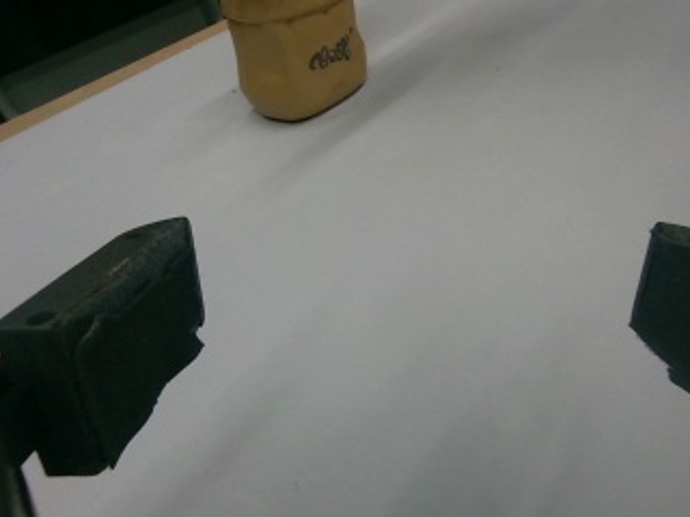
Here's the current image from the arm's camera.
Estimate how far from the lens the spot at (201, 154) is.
approximately 29.4 centimeters
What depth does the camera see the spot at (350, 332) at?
approximately 17.4 centimeters
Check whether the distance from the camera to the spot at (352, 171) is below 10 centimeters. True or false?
false
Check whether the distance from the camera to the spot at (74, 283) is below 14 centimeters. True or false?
true
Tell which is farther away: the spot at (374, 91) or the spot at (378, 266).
the spot at (374, 91)
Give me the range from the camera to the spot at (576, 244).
approximately 18.1 centimeters
